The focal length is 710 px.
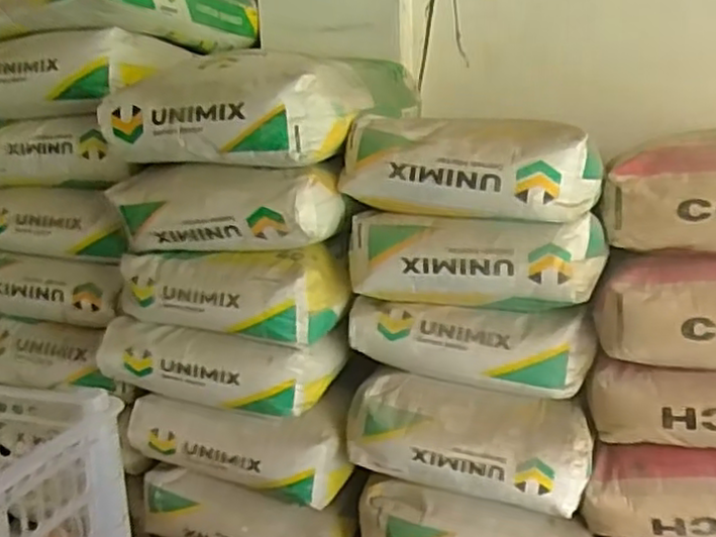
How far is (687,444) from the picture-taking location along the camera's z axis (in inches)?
37.19

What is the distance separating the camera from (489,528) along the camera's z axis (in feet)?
3.421

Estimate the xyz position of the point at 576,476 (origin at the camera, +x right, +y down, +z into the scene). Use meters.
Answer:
(0.295, 0.282, 0.966)

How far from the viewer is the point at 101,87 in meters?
1.183

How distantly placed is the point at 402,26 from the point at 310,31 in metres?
0.208

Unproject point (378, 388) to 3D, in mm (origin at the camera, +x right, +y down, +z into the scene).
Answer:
(30, 179, 1071)

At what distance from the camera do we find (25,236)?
1253mm

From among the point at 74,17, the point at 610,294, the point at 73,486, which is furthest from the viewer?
the point at 74,17

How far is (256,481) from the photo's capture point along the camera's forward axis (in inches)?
43.28

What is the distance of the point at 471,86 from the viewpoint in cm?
144.1

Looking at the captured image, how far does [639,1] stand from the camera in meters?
1.417

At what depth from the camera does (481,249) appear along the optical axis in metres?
0.966

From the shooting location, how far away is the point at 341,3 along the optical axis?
1.513 m

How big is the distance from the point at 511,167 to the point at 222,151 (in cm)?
39.0

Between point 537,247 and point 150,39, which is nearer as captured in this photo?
point 537,247

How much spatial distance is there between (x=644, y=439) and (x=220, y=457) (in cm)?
62.0

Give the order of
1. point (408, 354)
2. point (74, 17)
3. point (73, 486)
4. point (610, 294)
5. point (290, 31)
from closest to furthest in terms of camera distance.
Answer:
point (73, 486) → point (610, 294) → point (408, 354) → point (74, 17) → point (290, 31)

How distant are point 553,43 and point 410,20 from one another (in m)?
0.294

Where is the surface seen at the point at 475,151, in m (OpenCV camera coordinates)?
(0.157, -0.156, 0.955)

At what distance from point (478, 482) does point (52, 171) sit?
87.2cm

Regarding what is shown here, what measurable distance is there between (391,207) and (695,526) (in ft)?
1.942

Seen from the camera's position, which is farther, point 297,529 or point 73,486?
point 297,529

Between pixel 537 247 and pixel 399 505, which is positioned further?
pixel 399 505
